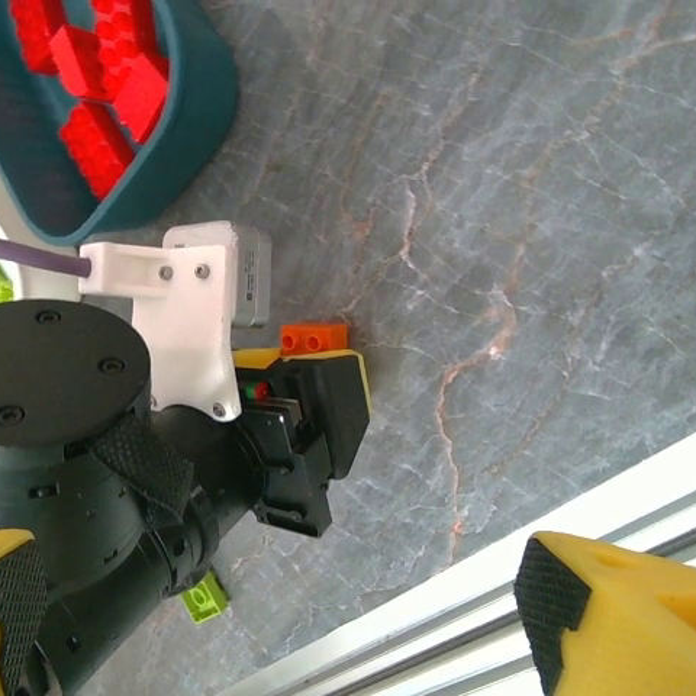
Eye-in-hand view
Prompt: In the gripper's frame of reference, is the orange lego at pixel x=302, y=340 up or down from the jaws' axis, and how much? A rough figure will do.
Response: 6 centimeters down

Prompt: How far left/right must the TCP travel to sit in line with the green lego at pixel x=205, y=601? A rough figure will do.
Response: 5 centimeters to the left

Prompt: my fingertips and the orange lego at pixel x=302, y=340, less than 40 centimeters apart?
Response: Yes

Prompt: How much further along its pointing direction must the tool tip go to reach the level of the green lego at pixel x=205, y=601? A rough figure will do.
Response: 21 centimeters

